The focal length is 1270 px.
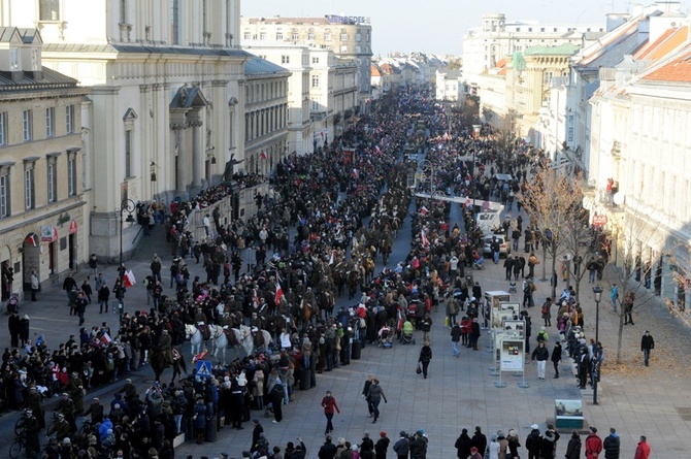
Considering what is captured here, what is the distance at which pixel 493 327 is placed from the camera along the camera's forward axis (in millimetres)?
39344

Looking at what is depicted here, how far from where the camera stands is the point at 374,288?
147 feet

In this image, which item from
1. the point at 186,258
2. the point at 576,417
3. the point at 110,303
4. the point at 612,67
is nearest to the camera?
the point at 576,417

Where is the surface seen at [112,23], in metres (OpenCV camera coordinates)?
(-10.18, -9.03, 55.41)

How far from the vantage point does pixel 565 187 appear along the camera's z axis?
62000mm

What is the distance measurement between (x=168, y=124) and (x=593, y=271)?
76.9ft

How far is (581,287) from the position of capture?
51.1 meters

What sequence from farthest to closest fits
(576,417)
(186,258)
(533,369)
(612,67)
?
(612,67), (186,258), (533,369), (576,417)

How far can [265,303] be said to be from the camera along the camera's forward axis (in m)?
41.1

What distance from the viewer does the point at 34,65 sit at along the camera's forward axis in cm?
4728

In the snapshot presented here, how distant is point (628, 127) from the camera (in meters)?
57.3

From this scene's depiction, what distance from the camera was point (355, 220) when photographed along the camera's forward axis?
62.9 meters

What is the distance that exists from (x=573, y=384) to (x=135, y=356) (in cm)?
1210

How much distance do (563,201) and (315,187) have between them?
2188 cm

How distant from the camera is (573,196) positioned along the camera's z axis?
6044 centimetres

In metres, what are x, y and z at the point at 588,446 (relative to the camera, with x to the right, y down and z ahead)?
(5.06, 4.51, 26.36)

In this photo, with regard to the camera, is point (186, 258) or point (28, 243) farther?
point (186, 258)

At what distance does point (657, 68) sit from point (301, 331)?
916 inches

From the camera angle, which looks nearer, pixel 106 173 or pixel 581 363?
pixel 581 363

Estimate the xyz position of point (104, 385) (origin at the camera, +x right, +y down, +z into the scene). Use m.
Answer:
(-6.41, 4.15, 33.72)

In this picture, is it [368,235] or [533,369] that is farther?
[368,235]

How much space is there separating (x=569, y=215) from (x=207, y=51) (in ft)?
81.5

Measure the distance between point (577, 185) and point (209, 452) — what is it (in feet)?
130
